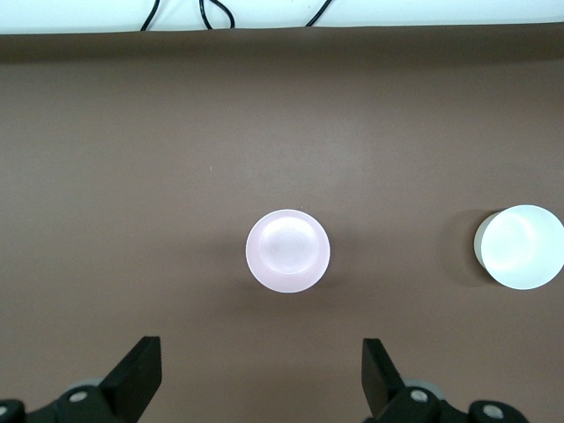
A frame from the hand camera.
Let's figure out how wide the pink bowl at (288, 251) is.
12.3 cm
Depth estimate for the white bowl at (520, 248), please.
49.8 cm
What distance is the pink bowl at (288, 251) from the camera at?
52.6 cm
